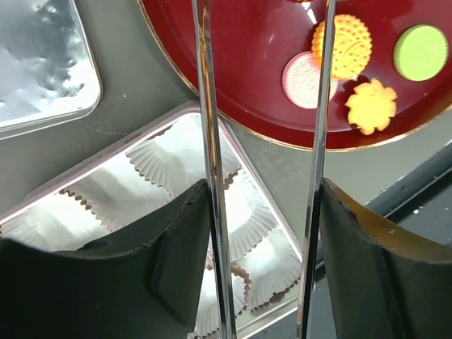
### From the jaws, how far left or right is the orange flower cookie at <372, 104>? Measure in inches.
Right by 3.5 in.

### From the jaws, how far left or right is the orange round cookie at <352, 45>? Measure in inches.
Right by 2.6 in.

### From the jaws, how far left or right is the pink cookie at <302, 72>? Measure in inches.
Right by 1.2 in.

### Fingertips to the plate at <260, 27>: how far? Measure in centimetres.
14.3 cm.

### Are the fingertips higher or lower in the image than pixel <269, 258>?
Higher.

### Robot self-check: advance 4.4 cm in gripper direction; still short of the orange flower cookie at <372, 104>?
Yes.

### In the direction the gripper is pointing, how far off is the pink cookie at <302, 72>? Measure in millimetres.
123 mm.

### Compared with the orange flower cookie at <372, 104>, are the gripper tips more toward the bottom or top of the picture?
Bottom.

